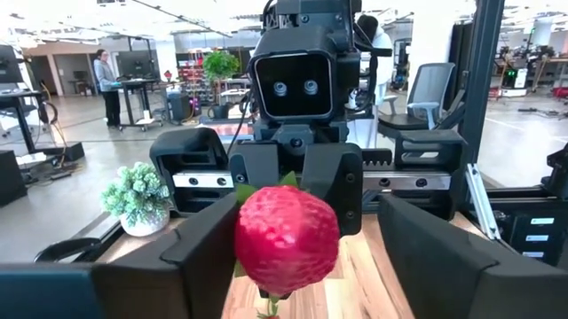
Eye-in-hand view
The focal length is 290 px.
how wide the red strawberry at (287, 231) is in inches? Something like 1.4 inches.
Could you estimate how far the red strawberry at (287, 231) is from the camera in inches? It's about 3.5 inches away.
